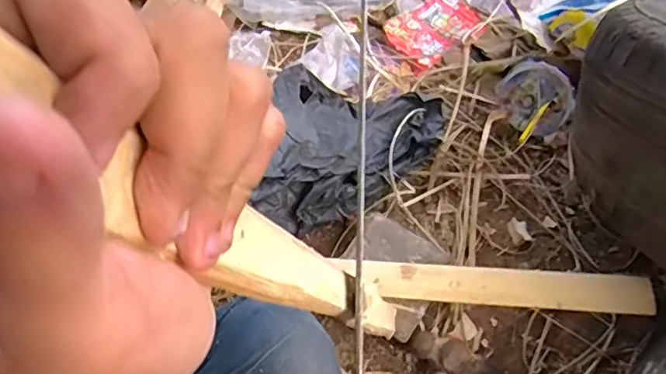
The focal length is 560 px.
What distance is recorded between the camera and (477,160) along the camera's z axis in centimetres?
69.8

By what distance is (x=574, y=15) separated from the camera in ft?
2.535

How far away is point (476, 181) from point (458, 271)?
7.31 inches

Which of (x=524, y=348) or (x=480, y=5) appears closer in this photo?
(x=524, y=348)

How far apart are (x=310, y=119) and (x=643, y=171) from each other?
0.375m

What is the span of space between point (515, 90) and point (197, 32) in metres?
0.679

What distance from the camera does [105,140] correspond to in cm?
10.0

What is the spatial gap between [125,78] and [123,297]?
0.039m

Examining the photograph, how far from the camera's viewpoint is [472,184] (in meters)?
0.679

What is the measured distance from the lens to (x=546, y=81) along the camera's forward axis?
71.6cm

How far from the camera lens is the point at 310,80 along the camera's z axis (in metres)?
0.709

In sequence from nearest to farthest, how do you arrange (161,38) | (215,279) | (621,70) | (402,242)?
(161,38) < (215,279) < (621,70) < (402,242)

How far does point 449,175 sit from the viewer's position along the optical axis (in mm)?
687

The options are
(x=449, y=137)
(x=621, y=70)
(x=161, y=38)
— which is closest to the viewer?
(x=161, y=38)

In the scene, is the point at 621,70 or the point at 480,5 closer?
the point at 621,70

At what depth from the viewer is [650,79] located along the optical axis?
425 millimetres

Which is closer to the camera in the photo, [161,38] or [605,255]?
[161,38]

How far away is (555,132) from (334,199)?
311mm

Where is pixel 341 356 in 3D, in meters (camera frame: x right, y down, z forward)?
(0.009, 0.179, 0.593)

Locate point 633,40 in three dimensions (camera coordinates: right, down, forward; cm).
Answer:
(24.5, -12.0, 45.9)

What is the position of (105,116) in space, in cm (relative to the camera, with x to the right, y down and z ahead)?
(-3.9, -1.2, 9.6)

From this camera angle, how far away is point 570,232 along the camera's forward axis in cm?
66.1

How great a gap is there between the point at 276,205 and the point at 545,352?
0.330m
